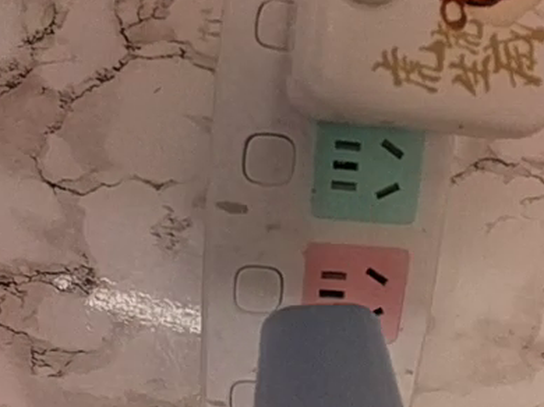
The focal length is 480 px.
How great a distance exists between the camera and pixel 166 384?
19.1 cm

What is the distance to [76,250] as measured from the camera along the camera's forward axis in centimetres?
18.2

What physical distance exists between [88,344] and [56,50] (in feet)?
0.393

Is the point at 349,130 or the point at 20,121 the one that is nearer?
the point at 349,130

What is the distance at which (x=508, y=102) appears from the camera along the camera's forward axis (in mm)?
87

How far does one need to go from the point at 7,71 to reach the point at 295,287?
141 millimetres

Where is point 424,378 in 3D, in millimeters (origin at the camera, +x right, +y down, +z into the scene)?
(65, 76, 192)

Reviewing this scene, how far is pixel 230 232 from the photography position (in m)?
0.150

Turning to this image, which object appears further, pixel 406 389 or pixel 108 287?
pixel 108 287

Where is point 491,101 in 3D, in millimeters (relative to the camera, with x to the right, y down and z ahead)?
(43, -20, 87)

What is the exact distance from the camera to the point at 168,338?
0.616 ft

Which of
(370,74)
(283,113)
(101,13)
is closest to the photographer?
(370,74)

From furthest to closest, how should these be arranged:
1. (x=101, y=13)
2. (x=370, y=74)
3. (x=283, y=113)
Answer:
1. (x=101, y=13)
2. (x=283, y=113)
3. (x=370, y=74)

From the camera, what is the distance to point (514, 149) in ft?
0.579

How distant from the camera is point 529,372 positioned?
19.3 centimetres

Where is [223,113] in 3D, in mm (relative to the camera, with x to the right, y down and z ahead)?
(-15, -27, 146)

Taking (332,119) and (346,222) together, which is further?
(346,222)

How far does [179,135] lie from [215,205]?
1.58 inches

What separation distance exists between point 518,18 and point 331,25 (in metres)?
0.039

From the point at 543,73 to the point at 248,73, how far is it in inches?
3.38

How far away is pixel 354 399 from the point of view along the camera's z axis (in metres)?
0.073

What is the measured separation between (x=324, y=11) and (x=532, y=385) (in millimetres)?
199

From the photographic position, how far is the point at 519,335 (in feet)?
0.623
